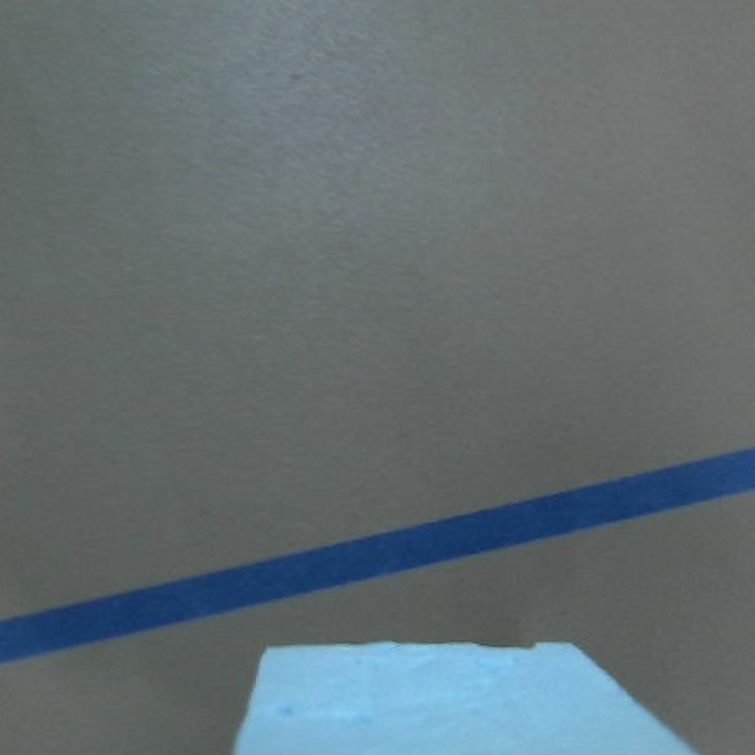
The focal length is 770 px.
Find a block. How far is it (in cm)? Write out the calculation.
Location: (375, 719)
Edges: (245, 720), (656, 720)
Apparent size = 656 − 245 = 411 px
Actual size ≈ 6.7 cm
Distance from the camera = focal length × actual size ÷ apparent size = 770 × 6.7 ÷ 411 = 12.6 cm
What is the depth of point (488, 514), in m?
0.199
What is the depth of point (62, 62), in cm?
20.5
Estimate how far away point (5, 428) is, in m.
0.199
